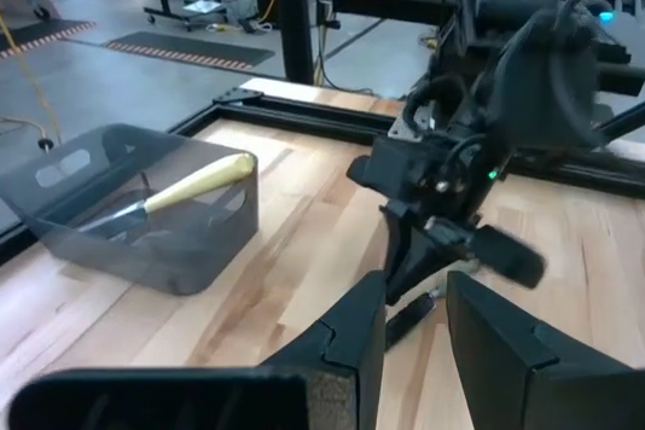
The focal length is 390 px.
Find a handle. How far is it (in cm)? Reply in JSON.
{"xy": [231, 167], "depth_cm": 35.6}
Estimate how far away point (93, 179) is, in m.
0.42
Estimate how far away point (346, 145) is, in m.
0.58
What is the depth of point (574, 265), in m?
0.41
